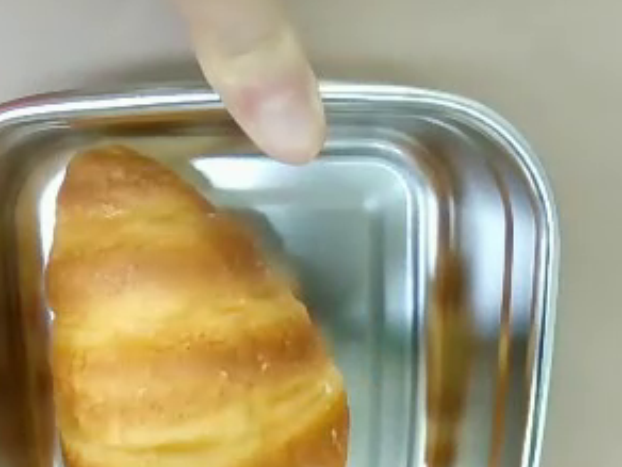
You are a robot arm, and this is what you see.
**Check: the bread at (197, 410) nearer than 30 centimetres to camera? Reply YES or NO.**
YES

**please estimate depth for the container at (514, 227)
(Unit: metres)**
The depth is 0.155 metres.

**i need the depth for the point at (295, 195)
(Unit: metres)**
0.195 metres or so.

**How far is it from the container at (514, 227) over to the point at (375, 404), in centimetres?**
~7.6 centimetres

